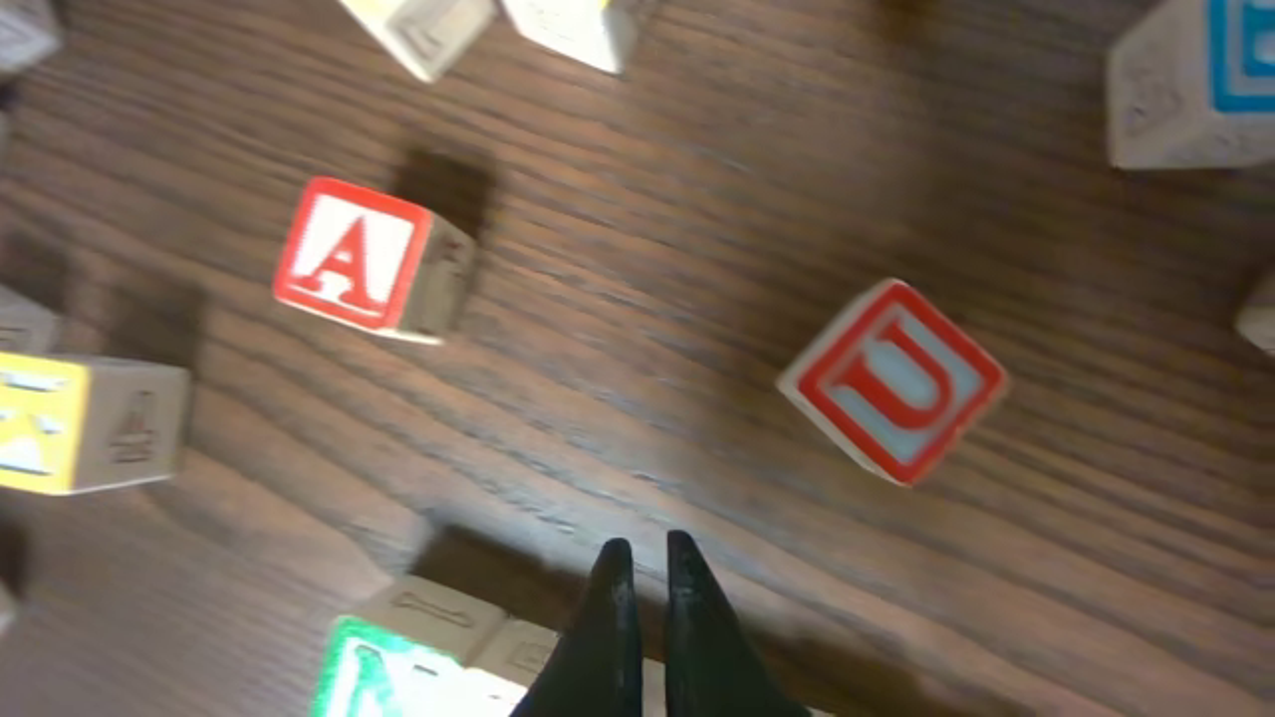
> What's the red-lettered wooden cube located at 891,381's width (metres)?
0.03 metres
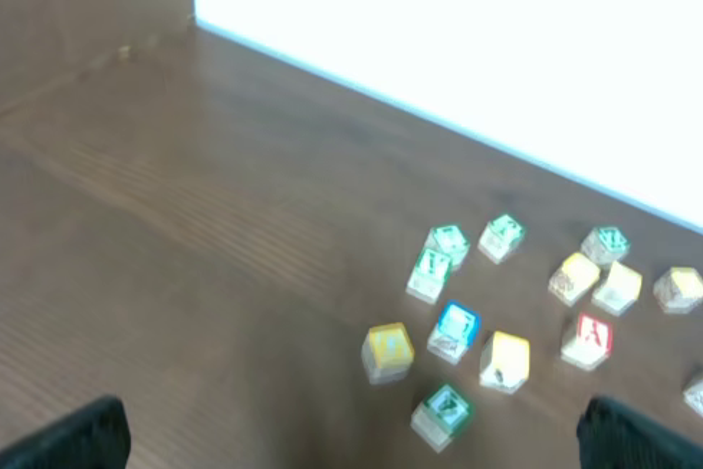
> What's the yellow cube located at 616,294's width (metres)?
0.03 metres
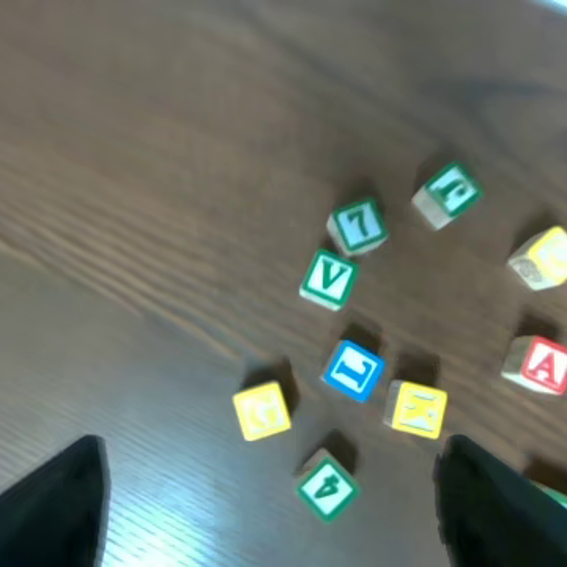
> What's the blue cube located at 353,370's width (metres)?
0.03 metres
